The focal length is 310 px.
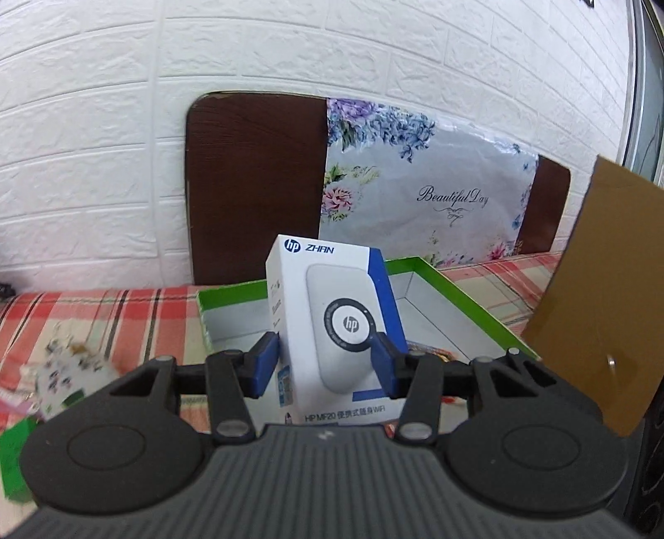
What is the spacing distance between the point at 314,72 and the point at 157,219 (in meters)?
0.265

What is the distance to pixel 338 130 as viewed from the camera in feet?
1.140

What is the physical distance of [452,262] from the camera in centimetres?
53.9

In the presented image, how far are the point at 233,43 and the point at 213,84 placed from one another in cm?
5.5

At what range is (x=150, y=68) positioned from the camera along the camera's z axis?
252mm

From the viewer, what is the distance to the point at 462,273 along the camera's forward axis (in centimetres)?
49.8

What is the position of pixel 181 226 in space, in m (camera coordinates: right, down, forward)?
(-0.180, -0.053, 0.363)

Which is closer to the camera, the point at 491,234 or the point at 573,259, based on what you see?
the point at 573,259

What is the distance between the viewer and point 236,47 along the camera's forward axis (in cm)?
27.6

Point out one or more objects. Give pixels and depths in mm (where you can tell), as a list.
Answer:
- plaid tablecloth (104,315): 301 mm
- brown board (253,187): 354 mm
- blurred floral pouch (62,373)
- cardboard sheet (594,290)
- floral bag (423,187): 431 mm
- open green tray box (457,290): 333 mm

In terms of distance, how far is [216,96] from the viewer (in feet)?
0.954

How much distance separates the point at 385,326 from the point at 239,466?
12.2cm

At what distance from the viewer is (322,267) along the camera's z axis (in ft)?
0.552

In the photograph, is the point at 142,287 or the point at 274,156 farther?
the point at 142,287

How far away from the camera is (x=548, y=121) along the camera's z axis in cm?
48.7

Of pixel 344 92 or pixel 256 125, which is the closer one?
pixel 256 125

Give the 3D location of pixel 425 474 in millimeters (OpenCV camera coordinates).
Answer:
(19, 39, 47)

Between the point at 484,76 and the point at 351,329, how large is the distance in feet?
1.623
